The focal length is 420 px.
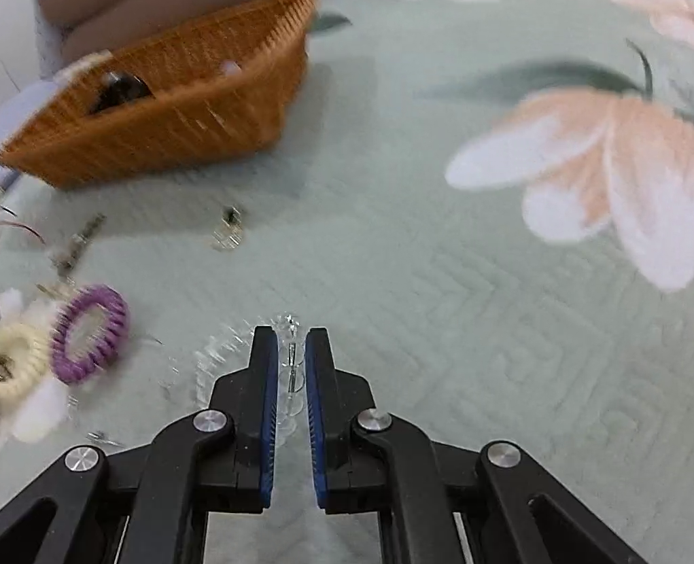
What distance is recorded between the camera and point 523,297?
0.151m

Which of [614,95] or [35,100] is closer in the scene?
[614,95]

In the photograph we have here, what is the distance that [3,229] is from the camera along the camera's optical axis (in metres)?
0.304

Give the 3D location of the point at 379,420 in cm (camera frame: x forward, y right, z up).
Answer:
(7.6, 0.7, -2.6)

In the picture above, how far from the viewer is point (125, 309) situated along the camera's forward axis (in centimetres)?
18.7

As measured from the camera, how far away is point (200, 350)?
0.171 metres

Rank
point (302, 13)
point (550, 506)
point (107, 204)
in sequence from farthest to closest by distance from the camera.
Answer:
point (107, 204) → point (302, 13) → point (550, 506)

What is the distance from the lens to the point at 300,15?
9.49 inches

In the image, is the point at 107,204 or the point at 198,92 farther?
the point at 107,204

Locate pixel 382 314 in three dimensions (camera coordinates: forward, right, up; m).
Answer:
(0.163, 0.014, -0.013)

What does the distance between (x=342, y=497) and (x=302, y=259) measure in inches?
5.33

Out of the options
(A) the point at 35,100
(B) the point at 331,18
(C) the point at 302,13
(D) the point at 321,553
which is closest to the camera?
(D) the point at 321,553

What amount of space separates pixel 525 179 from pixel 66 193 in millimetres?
358

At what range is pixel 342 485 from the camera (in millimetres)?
66

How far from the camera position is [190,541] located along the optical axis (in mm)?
49

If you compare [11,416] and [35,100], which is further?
[35,100]

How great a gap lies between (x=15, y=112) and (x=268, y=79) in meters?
0.518

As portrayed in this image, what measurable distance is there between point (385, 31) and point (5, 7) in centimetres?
154.7

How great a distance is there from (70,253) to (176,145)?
0.102 metres

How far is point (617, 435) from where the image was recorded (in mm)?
111

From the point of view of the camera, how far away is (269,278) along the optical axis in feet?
0.617

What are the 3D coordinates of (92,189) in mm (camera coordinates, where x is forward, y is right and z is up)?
(291, -208, 72)

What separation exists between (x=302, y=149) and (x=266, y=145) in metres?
0.026
